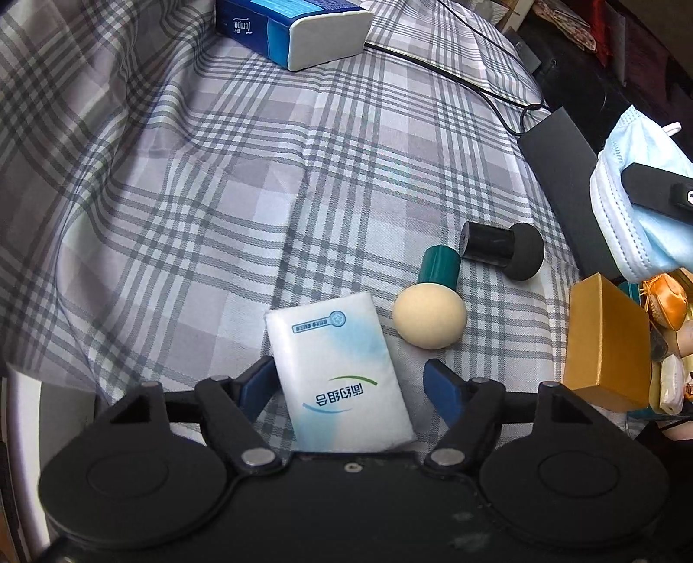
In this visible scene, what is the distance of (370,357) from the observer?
0.139m

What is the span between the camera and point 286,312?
0.457ft

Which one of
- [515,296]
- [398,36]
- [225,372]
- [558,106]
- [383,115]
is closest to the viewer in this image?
[225,372]

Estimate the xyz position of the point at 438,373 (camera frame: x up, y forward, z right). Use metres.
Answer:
(-0.036, 0.127, 0.034)

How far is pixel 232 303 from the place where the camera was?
16.4cm

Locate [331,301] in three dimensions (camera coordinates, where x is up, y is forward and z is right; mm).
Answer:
(-7, 145, -10)

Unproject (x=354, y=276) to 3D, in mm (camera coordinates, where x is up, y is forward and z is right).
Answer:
(5, 184, 0)

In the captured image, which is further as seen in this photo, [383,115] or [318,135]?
[383,115]

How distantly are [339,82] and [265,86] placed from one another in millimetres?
67

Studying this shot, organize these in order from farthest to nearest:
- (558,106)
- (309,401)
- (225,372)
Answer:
(558,106) > (225,372) > (309,401)

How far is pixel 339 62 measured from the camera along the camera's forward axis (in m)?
0.269

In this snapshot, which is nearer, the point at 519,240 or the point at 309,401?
the point at 309,401

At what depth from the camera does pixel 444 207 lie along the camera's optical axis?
0.716 feet

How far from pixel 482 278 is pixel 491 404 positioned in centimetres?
13.4

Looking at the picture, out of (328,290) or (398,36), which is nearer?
(328,290)

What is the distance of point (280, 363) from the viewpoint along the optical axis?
0.132 m

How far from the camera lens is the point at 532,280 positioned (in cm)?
20.9

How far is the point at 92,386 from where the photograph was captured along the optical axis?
127 millimetres

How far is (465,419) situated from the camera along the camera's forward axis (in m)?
0.075

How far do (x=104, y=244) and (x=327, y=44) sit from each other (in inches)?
10.01

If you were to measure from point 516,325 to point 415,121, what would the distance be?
0.185 meters

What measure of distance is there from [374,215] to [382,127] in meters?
0.090

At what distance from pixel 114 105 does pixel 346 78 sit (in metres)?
0.203
